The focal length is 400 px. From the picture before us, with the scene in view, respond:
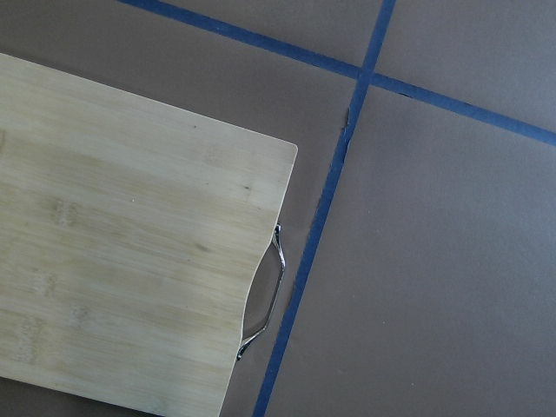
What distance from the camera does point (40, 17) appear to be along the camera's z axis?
30.9 cm

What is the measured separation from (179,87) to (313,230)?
158mm

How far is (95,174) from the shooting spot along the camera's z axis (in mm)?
308

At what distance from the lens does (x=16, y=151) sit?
0.992 ft

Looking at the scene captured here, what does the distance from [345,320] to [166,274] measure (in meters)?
0.154

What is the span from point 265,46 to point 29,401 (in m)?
0.348

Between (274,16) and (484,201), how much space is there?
233 mm

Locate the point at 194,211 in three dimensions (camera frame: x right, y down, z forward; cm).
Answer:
(-6.7, 0.3, 31.5)

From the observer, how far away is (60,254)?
0.310 m

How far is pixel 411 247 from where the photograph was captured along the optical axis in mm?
343

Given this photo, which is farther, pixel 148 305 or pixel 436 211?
pixel 436 211

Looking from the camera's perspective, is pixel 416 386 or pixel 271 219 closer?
pixel 271 219

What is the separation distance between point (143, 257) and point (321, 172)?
0.157m

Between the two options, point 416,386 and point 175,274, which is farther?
point 416,386

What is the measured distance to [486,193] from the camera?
343 mm

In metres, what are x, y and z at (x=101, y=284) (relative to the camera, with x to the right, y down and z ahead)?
(-0.139, 0.061, 0.315)

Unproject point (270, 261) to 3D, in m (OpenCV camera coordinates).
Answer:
(-0.007, 0.045, 0.333)

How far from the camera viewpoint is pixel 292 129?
32.8 centimetres

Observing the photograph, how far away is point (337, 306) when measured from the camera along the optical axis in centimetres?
34.2

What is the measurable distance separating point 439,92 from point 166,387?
33.0 cm

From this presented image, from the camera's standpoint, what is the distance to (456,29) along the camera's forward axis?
0.331 meters
